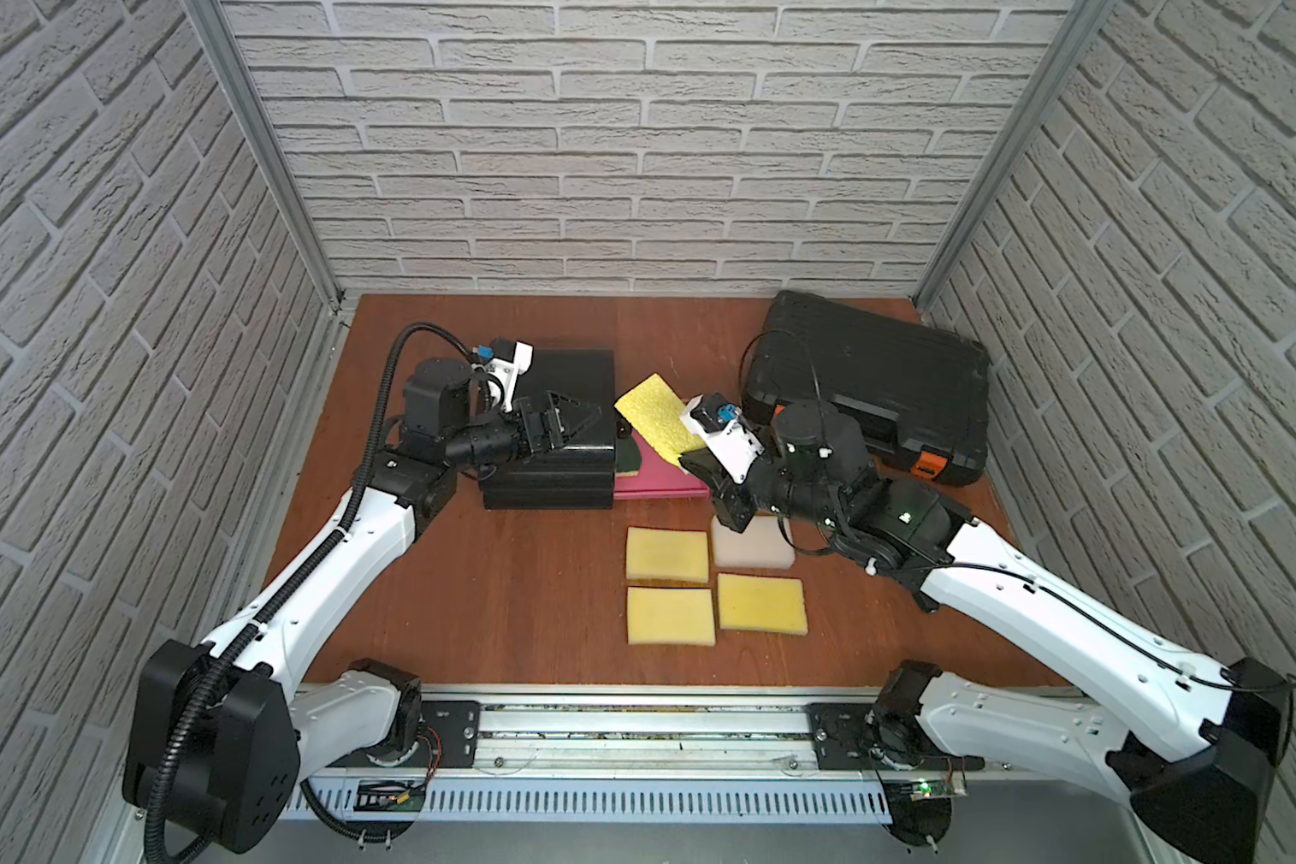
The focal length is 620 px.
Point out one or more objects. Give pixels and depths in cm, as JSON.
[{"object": "green wavy scouring sponge", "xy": [627, 464], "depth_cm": 96.1}]
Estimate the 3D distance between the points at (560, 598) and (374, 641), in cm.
25.4
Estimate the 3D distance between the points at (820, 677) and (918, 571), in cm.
39.9
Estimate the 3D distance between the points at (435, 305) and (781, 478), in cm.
82.2
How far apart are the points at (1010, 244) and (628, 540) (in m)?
0.791
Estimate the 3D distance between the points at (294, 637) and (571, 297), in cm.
88.7
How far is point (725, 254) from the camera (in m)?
1.206
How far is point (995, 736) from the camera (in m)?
0.568
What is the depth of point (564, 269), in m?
1.234
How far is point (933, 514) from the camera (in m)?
0.517
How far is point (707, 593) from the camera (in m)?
0.854
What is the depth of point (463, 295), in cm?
124.6
